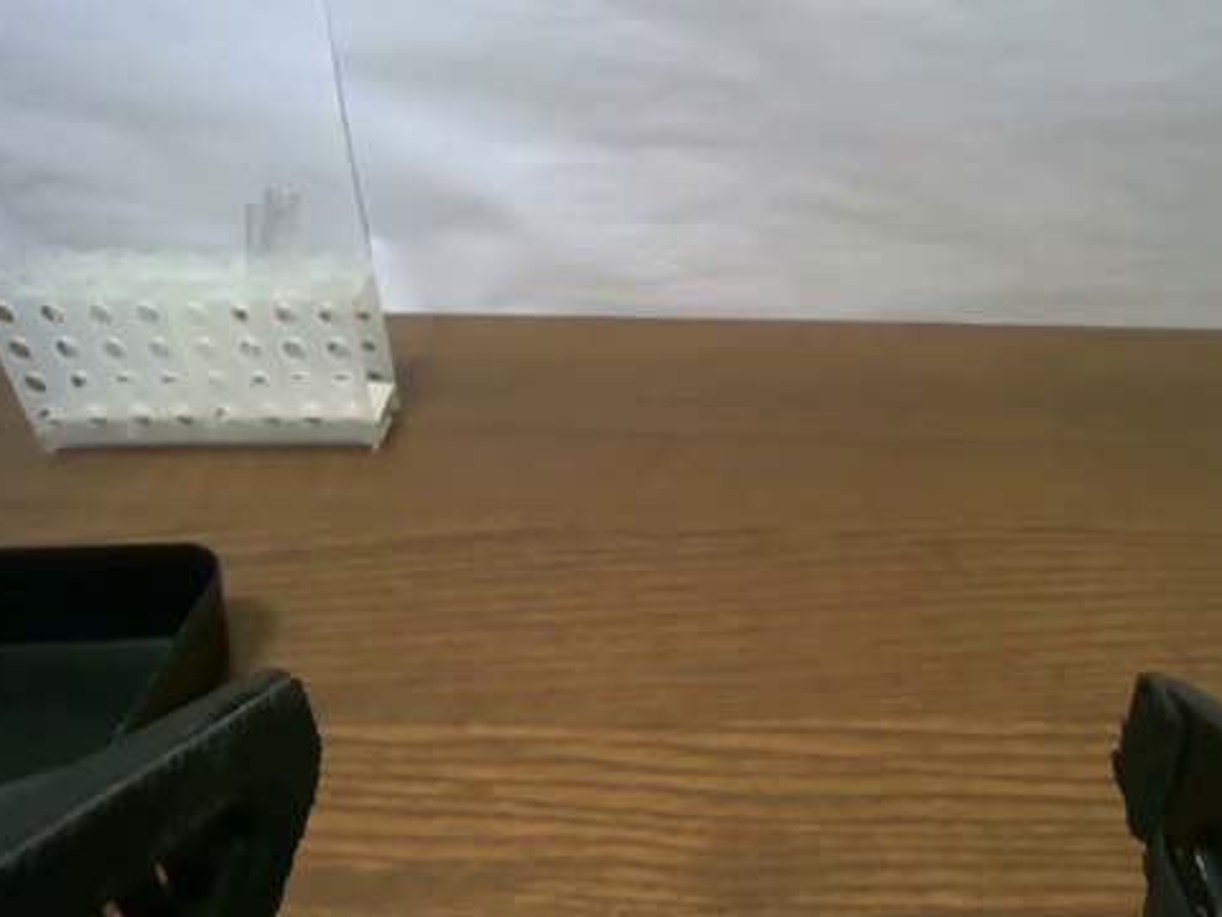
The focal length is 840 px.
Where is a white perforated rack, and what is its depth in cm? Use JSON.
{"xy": [166, 347], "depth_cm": 43.0}
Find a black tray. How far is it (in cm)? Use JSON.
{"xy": [64, 638], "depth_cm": 33.0}
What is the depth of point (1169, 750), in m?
0.09
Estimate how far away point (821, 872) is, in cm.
26.4
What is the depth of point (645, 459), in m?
0.47
